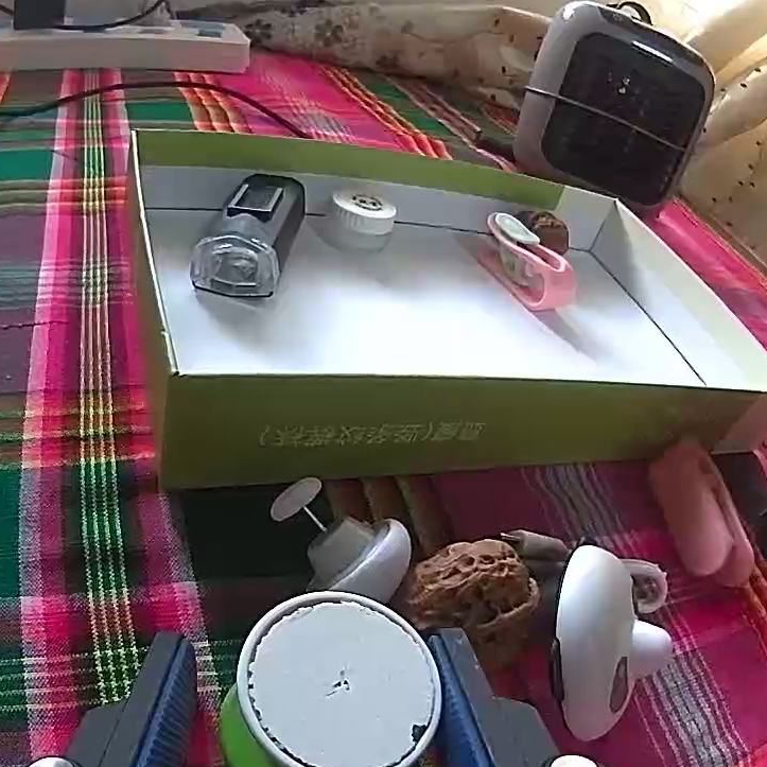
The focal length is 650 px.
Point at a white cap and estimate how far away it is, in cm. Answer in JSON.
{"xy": [362, 216], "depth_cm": 23.3}
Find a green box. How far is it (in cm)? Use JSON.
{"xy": [445, 423], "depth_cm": 15.9}
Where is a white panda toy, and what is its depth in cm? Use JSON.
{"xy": [594, 642], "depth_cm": 12.2}
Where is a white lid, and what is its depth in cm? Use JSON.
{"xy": [338, 699], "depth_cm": 9.9}
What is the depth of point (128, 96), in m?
0.336
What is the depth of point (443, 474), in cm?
17.9
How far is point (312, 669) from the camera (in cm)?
10.1
